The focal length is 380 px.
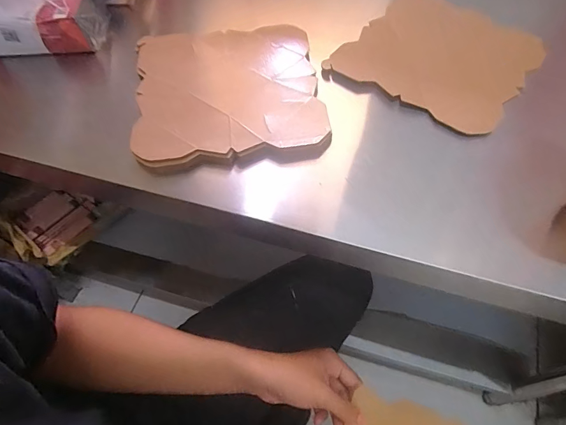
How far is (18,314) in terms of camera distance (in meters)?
0.320

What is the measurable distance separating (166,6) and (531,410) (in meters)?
1.447

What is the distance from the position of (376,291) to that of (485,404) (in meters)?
0.471

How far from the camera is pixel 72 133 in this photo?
52.4 cm

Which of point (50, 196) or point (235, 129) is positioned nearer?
point (235, 129)

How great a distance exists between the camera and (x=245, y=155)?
464 mm

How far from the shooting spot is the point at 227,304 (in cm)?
57.8

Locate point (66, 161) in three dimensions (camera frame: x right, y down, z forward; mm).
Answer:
(-269, -62, 488)

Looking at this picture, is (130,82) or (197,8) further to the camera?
(197,8)

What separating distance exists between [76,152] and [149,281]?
0.683 m

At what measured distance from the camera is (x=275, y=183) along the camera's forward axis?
0.455 metres

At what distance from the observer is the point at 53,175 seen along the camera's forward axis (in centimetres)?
49.8

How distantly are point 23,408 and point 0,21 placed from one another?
53.9 centimetres

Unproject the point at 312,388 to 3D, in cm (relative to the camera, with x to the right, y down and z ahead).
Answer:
(3.2, 19.0, 40.0)

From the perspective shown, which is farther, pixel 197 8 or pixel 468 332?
pixel 197 8

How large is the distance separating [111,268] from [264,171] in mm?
821

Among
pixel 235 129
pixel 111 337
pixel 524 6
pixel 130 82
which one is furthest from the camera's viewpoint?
pixel 524 6

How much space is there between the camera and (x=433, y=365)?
2.989 ft

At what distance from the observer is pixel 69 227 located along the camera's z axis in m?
1.040

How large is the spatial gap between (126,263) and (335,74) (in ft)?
2.772

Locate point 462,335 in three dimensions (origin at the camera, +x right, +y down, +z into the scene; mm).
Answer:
(453, 312, 924)

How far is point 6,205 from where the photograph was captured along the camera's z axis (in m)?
1.047

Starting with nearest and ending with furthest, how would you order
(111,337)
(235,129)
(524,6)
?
(111,337) → (235,129) → (524,6)
